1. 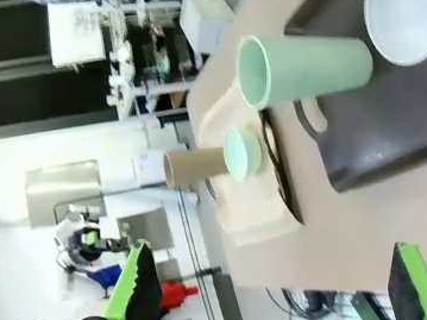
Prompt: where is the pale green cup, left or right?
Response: right

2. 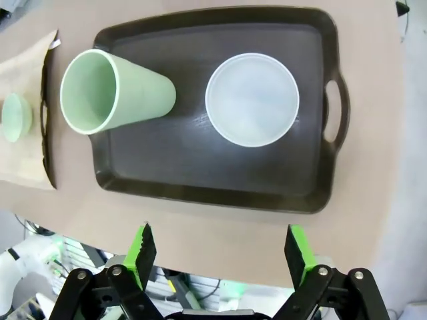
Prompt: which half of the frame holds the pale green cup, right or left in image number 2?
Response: left

